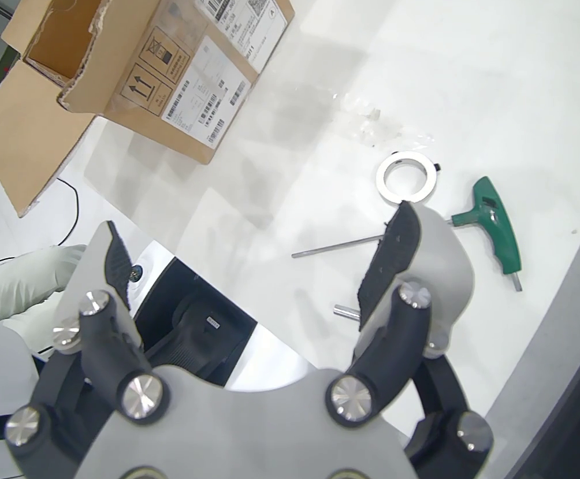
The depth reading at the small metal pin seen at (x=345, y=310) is 283 mm.
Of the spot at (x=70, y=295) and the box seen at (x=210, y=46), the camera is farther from the box seen at (x=210, y=46).
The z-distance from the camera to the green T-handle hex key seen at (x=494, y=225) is 228 mm.
